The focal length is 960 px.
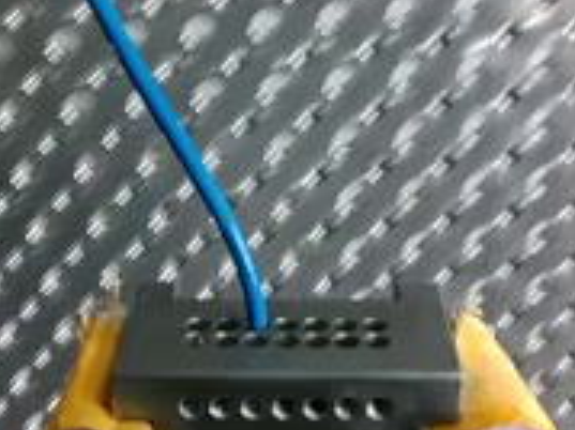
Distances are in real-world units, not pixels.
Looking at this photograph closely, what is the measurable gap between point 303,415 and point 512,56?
198 mm

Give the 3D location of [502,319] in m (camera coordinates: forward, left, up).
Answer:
(0.332, -0.073, -0.036)

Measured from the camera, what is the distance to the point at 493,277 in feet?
1.055

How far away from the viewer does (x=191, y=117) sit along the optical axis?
0.294m

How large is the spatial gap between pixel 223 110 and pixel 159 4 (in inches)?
1.45

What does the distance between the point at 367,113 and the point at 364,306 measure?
17.6 cm

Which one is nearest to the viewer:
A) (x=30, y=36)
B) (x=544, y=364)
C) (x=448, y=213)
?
(x=30, y=36)

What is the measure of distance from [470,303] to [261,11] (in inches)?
4.83

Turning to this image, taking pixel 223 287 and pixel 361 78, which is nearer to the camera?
pixel 361 78

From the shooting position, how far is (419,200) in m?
0.309

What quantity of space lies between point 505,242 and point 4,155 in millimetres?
162

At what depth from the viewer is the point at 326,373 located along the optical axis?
113 millimetres

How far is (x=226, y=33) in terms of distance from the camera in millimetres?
282

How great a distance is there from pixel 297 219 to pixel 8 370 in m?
0.117

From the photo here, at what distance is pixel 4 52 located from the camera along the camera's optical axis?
0.283m

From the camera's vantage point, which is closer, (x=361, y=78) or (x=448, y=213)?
(x=361, y=78)

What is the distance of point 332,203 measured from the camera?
0.308m

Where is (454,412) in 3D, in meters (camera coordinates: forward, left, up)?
(0.114, -0.020, -0.023)

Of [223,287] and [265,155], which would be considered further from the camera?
[223,287]

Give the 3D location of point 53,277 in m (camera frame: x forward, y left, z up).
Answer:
(0.320, 0.078, -0.021)

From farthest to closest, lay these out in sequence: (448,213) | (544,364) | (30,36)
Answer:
(544,364)
(448,213)
(30,36)

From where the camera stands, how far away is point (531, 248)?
0.317m

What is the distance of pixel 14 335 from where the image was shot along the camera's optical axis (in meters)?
0.331
